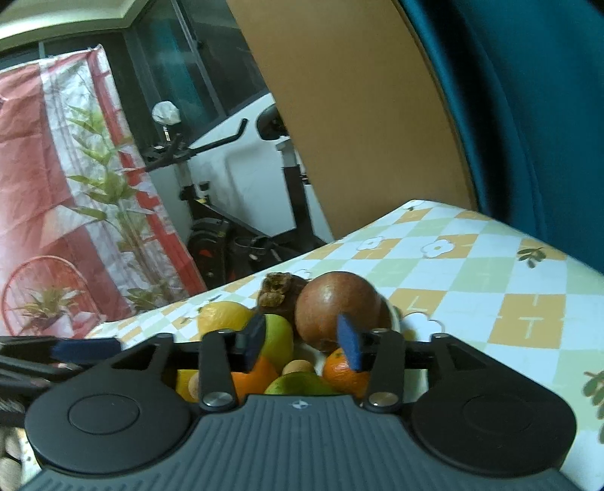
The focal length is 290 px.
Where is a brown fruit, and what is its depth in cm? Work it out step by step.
Position in the image: (338, 292)
Edge pixels: (297, 329), (373, 287)
Size in the image = sqrt((373 - 297)^2 + (329 - 287)^2) = 87 px
True size ≈ 6.2 cm
Depth = focal length * true size / size in the image = 290 * 6.2 / 87 = 20.7 cm
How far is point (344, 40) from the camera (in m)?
0.401
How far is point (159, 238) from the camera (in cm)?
113.1
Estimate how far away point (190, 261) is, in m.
1.240
